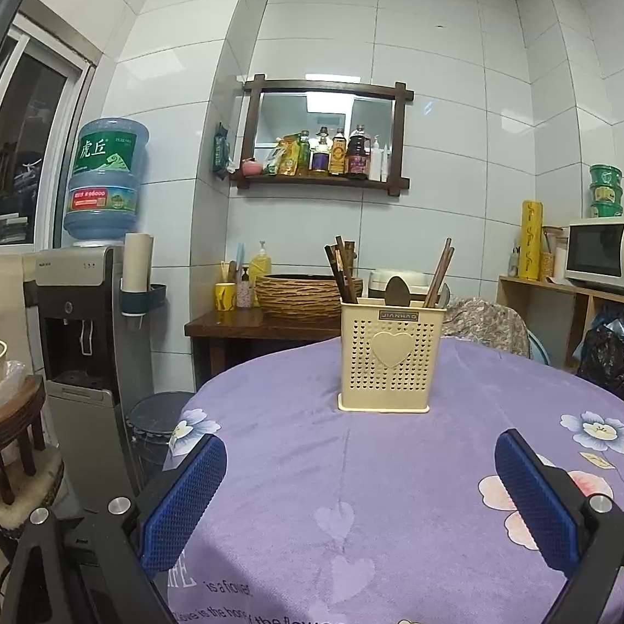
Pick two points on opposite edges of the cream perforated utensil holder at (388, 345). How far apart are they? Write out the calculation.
Physical size: about 13.0 cm
Edge pixels: (341, 353), (436, 357)
Apparent size = sqrt((436 - 341)^2 + (357 - 353)^2) = 95 px
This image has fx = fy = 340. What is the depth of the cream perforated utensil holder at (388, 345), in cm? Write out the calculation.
Depth = focal length * physical size / apparent size = 340 * 13.0 / 95 = 46.5 cm
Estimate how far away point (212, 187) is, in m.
1.08
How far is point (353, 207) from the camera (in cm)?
138.1
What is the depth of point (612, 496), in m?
0.26
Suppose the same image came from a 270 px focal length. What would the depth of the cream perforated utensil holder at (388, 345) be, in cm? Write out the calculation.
Depth = focal length * physical size / apparent size = 270 * 13.0 / 95 = 36.9 cm
